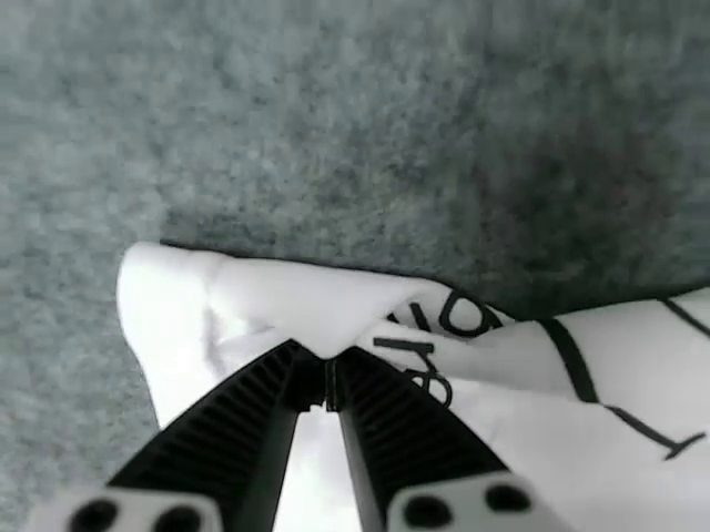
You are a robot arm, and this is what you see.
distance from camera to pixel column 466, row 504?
About 73 millimetres
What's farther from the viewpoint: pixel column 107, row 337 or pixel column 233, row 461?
Pixel column 107, row 337
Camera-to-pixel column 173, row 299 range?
About 105 millimetres
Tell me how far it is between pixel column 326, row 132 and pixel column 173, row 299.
About 47 millimetres
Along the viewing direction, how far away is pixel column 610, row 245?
About 102 millimetres
